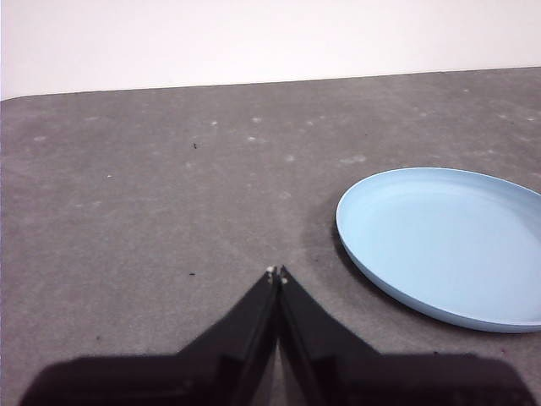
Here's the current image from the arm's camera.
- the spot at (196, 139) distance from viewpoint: 51 centimeters.
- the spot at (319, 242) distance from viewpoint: 33 centimeters.
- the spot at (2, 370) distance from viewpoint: 23 centimeters.
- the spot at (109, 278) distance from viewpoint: 29 centimeters.
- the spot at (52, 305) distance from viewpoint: 27 centimeters.
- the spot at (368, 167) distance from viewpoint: 45 centimeters.
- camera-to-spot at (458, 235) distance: 33 centimeters.
